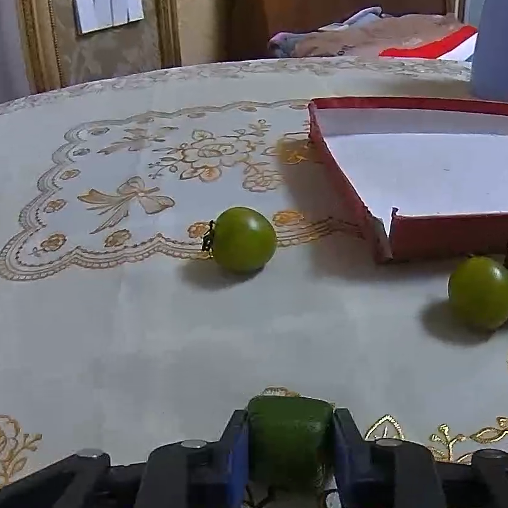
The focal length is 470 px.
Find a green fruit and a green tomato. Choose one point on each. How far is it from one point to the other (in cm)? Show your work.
Green fruit: pixel (481, 286), depth ≈ 20.4 cm
Green tomato: pixel (243, 243), depth ≈ 23.5 cm
Difference across the image ≈ 11.3 cm
Depth difference = 23.5 - 20.4 = 3.1 cm
Distance = √(difference across the image² + depth difference²) = √(11.3² + 3.1²) = 11.7 cm
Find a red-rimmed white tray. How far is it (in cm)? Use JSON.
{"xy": [432, 178], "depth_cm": 33.3}
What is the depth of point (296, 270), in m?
0.249
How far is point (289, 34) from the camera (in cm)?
115.0
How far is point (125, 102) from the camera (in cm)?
49.8
